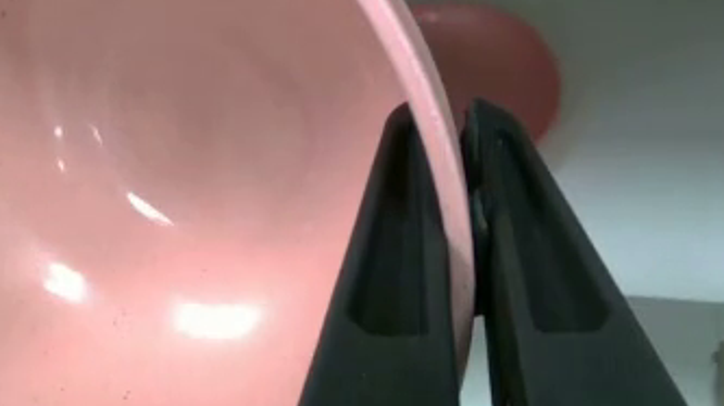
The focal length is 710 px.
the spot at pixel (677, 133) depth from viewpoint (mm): 365
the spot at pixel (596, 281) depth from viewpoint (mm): 84
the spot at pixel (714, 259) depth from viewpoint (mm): 326
